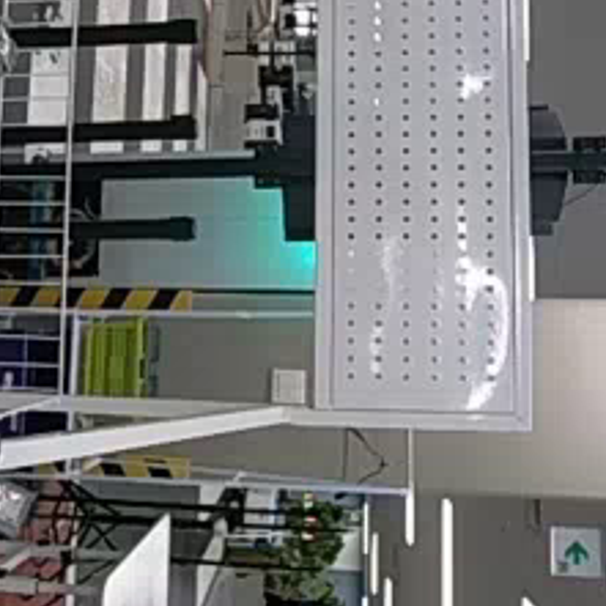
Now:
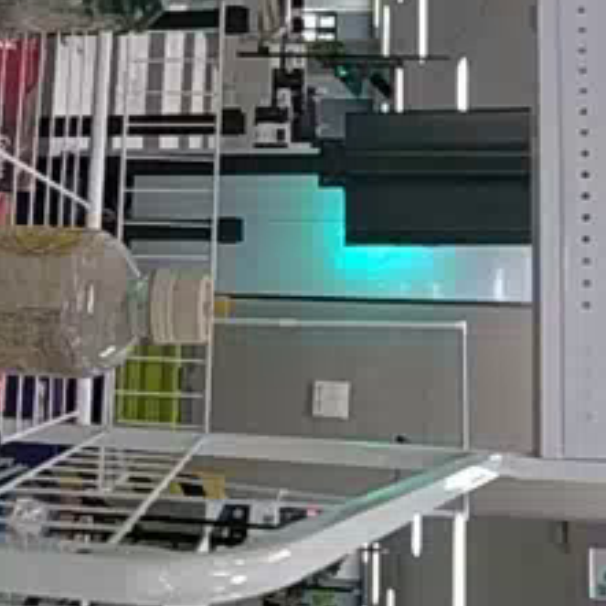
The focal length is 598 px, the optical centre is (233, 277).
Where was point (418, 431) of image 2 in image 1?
hidden
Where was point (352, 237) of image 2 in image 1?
[291, 234]
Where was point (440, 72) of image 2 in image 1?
hidden
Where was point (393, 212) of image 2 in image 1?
hidden
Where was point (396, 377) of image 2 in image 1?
hidden
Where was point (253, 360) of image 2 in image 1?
[216, 351]
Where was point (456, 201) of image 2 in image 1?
hidden
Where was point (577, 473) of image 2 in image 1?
[341, 419]
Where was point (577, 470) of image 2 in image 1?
[341, 417]
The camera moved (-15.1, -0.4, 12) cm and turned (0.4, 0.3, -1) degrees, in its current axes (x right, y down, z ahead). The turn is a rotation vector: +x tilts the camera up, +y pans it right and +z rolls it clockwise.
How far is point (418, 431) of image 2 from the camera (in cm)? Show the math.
In image 1: hidden, so can't triangulate
Depth by eye: about 199.5 cm
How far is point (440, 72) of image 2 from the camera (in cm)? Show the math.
In image 1: hidden, so can't triangulate
Depth by eye: about 675.0 cm
